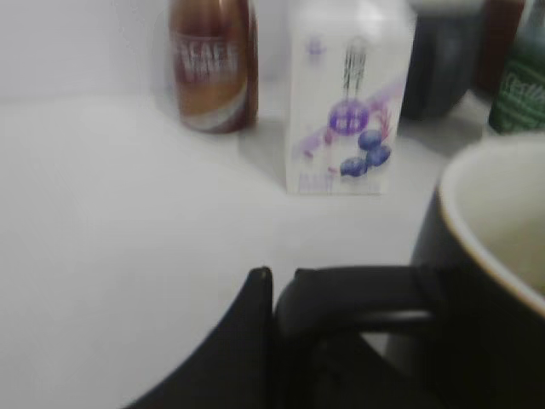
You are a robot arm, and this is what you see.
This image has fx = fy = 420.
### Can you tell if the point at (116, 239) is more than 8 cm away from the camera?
Yes.

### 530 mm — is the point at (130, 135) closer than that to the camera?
Yes.

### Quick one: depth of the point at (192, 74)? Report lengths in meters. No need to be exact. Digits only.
0.26

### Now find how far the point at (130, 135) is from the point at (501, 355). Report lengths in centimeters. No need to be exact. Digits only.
26

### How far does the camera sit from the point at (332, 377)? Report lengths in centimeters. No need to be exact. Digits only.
7

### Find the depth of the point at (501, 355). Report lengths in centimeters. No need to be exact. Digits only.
7

